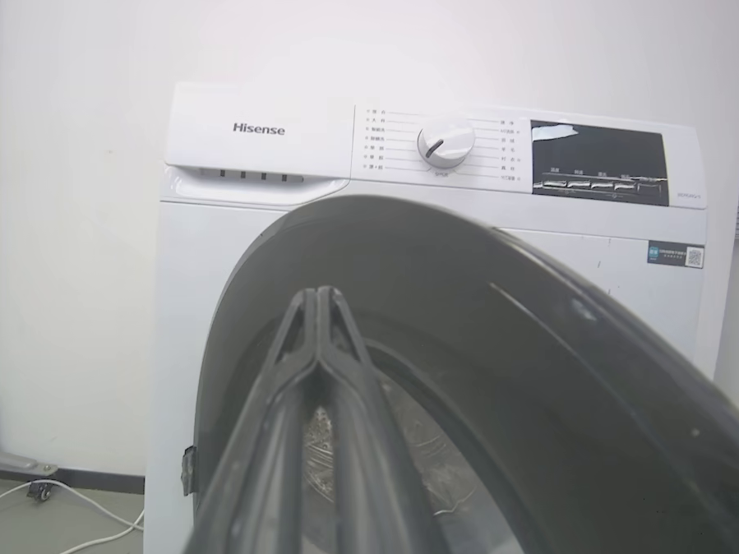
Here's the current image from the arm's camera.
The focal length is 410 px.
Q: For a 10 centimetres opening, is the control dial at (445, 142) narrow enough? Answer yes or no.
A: yes
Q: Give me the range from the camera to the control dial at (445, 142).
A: 41.1 centimetres
